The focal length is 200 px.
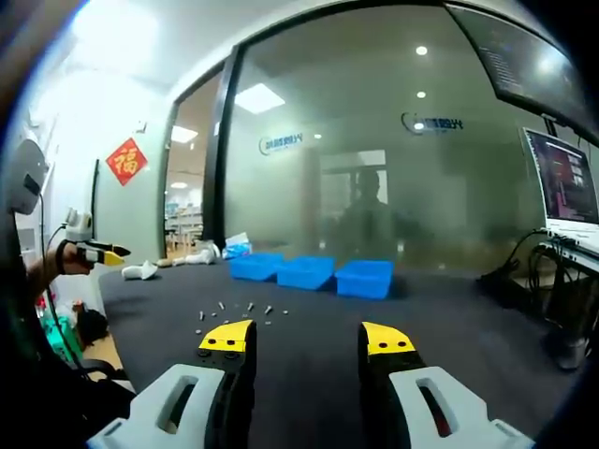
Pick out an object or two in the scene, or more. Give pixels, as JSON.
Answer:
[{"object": "laptop", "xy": [566, 201]}]

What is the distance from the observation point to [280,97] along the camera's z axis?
0.821 metres

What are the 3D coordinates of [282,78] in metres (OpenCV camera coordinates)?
(-0.143, -0.803, 0.809)

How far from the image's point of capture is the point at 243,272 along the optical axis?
1.789 feet

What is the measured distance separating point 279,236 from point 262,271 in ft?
1.116

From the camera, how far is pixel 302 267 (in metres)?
0.625

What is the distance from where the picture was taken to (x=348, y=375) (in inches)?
6.91

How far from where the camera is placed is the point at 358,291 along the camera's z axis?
1.336 feet

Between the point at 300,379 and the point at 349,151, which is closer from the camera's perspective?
the point at 300,379

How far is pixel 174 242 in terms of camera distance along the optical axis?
61.92 inches

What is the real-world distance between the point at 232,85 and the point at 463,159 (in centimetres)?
135.3

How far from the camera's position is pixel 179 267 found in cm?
62.0

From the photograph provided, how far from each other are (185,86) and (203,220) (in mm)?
1488

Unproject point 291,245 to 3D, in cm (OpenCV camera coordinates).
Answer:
(-7.5, 6.3, 83.9)

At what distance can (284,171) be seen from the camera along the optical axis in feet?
2.733

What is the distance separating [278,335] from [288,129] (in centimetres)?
81.9

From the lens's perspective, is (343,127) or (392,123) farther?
(343,127)

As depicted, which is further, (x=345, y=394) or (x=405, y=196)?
(x=405, y=196)
